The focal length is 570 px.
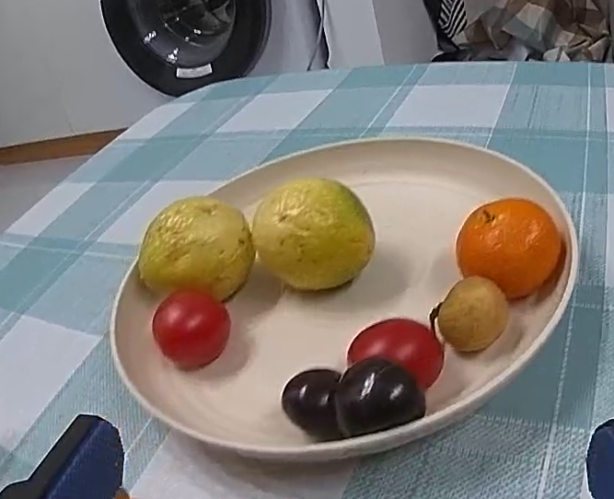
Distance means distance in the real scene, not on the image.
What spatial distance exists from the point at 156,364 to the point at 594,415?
0.17 meters

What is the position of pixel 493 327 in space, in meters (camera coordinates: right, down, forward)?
(0.063, 0.026, 0.184)

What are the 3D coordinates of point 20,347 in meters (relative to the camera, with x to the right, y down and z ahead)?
(-0.159, 0.052, 0.280)

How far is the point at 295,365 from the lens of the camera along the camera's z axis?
0.709ft

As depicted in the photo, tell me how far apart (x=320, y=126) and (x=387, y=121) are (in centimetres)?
5.0

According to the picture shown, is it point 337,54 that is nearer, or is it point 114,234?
point 114,234

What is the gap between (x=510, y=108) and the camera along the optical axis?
36.1cm

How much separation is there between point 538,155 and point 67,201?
34.6cm

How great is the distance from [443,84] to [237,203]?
213mm

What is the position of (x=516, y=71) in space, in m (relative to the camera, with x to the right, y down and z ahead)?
(0.164, -0.143, 0.412)

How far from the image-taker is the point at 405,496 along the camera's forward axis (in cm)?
16.2

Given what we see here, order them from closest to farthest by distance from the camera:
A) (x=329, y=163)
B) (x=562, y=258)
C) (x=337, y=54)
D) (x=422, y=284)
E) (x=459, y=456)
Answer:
(x=459, y=456)
(x=562, y=258)
(x=422, y=284)
(x=329, y=163)
(x=337, y=54)

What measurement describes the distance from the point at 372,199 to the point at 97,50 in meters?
1.47

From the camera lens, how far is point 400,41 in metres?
1.27

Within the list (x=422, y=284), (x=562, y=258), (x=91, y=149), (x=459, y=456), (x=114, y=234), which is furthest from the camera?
(x=91, y=149)

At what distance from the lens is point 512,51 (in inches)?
52.92

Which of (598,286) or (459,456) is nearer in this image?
(459,456)

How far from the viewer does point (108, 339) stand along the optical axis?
0.27m

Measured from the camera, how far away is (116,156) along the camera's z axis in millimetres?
471

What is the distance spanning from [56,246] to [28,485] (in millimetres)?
311

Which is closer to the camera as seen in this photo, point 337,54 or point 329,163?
point 329,163

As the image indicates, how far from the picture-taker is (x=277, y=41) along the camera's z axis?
1189 millimetres

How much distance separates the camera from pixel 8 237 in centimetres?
40.2
